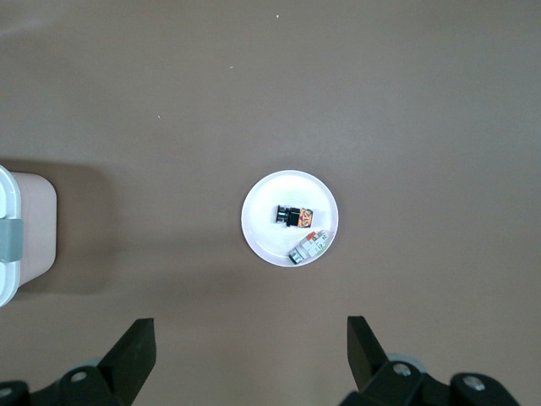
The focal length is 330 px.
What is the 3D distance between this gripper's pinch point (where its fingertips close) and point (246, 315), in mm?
517

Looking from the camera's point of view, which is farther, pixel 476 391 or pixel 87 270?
pixel 87 270

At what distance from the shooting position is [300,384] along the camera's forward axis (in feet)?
2.174

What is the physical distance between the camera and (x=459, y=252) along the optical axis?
25.43 inches

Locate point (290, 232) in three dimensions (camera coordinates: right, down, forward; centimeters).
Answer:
(3.5, 5.4, 63.9)

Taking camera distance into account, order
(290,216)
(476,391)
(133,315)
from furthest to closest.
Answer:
(133,315)
(290,216)
(476,391)

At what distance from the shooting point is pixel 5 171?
486 mm

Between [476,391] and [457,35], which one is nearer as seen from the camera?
[476,391]

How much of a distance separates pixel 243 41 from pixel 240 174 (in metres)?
0.253

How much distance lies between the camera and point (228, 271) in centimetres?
64.7

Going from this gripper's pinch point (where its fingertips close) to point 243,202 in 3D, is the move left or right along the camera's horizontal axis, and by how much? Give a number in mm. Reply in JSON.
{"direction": "left", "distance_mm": 46}

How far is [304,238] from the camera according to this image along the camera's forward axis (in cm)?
63.4

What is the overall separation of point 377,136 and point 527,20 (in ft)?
1.165

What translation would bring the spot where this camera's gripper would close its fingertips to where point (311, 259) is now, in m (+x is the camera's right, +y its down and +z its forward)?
(0.085, 0.044, 0.458)

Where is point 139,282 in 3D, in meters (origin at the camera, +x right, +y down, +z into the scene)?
(-0.263, 0.154, 0.647)

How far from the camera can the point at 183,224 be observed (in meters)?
0.640

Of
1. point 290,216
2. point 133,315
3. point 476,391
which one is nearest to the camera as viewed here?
point 476,391

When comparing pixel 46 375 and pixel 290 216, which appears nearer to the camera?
pixel 290 216

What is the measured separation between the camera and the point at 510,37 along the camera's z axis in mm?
618

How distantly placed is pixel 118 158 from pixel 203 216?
0.199m

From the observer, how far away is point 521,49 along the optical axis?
620 mm

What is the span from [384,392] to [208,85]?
24.36 inches

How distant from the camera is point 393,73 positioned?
62.3 centimetres

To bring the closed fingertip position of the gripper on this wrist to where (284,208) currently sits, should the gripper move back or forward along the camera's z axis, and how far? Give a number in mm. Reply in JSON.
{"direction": "forward", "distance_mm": 453}

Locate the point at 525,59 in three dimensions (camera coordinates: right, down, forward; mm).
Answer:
(484, -277, 621)

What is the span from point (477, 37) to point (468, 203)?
1.041 feet

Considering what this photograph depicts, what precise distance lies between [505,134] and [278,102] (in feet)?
1.461
